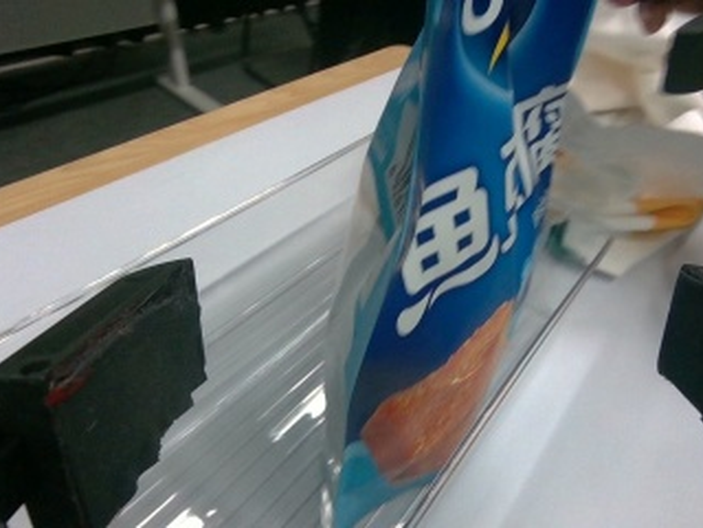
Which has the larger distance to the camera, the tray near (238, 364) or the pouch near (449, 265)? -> the tray
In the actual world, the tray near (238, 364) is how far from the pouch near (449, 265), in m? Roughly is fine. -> 0.17 meters
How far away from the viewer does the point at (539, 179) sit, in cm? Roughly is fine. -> 17 centimeters
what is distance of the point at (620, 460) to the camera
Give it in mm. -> 236 millimeters
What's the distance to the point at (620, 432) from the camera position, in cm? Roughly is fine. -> 25 centimeters
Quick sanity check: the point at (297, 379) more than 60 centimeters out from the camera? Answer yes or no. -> no
